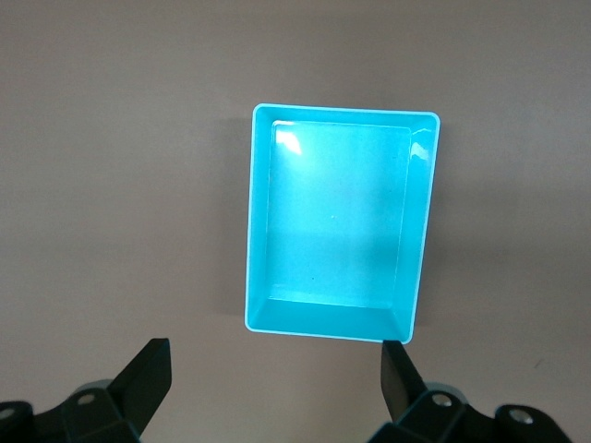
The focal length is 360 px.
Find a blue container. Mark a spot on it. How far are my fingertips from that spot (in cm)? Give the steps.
Where the fingertips would meet: pixel (275, 360), depth ≈ 16.4 cm
Blue container: pixel (342, 177), depth ≈ 57.3 cm
Forward = object depth - fingertip depth = 57.3 - 16.4 = 40.9 cm
Right of the fingertips ≈ 8.0 cm
Down from the fingertips ≈ -13.9 cm
Straight-line distance = sqrt(forward^2 + right^2 + down^2) = sqrt(40.9^2 + 8.0^2 + (-13.9)^2) = 43.9 cm
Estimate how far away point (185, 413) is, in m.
0.671
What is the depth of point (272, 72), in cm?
55.1
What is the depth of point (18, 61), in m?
0.572
